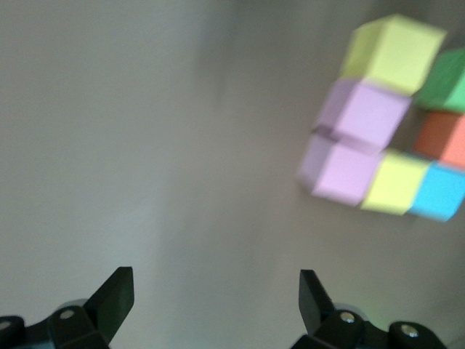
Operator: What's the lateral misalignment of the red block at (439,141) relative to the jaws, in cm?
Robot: My estimate is 25.4 centimeters right.
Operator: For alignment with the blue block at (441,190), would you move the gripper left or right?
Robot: Going by the photo, right.
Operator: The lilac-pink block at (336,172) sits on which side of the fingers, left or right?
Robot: Right, no doubt.
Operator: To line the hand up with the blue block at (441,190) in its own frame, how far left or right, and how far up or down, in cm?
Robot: To line the gripper up with the blue block at (441,190) in its own frame, it should move 26.1 centimeters right and 3.1 centimeters up.
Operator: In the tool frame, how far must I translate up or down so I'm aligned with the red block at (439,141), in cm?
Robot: The TCP, moving up or down in gripper coordinates to center on the red block at (439,141), needs to go 9.0 centimeters up.
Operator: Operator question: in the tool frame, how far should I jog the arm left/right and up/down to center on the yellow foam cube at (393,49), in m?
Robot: It's 0.166 meters right and 0.178 meters up in the gripper's frame.
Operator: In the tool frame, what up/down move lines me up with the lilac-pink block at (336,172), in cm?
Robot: Move the gripper 5.5 centimeters up.
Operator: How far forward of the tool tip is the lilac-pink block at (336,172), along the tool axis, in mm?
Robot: 154 millimeters from the fingertips.
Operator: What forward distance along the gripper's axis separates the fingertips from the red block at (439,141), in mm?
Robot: 177 millimeters ahead.
